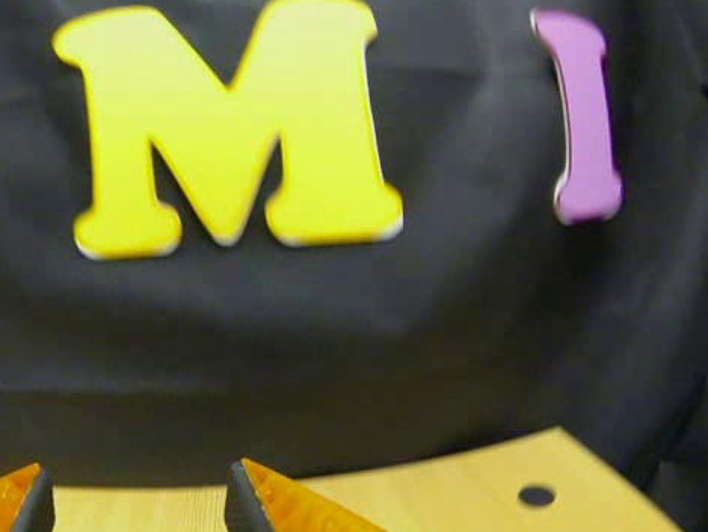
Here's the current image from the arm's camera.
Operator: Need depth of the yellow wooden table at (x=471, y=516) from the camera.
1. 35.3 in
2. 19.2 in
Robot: 2.
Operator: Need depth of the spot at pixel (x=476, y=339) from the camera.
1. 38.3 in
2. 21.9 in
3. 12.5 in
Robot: 2.
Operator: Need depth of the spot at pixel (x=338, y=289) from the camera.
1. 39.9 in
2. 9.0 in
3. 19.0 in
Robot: 3.
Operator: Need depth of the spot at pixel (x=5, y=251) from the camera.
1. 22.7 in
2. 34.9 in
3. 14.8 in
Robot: 3.
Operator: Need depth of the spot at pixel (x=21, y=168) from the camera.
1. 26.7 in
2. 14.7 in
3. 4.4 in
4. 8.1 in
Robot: 2.
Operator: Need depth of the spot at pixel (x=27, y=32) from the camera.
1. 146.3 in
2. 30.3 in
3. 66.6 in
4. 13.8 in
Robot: 4.
